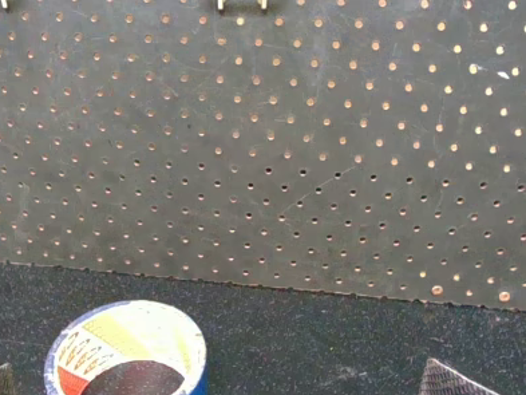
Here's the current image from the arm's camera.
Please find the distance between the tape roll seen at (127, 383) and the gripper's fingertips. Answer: 20.6 cm
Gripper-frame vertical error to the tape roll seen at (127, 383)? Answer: 14.7 cm down
